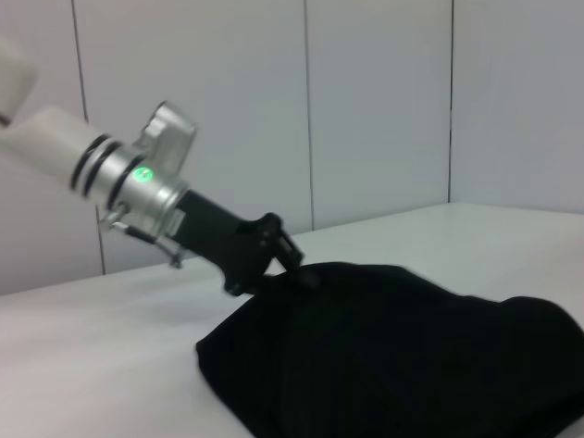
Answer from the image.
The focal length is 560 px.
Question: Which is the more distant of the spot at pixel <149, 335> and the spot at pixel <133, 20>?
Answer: spot at pixel <133, 20>

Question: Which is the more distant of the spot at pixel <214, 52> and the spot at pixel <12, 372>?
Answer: spot at pixel <214, 52>

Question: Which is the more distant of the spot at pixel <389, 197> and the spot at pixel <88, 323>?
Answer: spot at pixel <389, 197>

